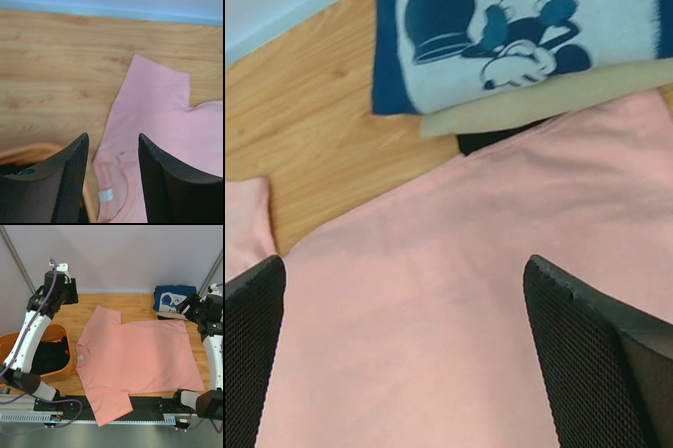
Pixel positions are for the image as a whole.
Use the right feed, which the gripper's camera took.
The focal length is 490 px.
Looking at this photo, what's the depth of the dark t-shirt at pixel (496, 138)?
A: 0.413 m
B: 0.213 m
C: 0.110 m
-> A
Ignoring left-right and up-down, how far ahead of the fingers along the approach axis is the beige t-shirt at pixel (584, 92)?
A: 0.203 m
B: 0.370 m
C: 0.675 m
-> A
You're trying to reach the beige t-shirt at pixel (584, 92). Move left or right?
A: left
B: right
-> B
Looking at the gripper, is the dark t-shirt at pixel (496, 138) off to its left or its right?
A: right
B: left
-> A
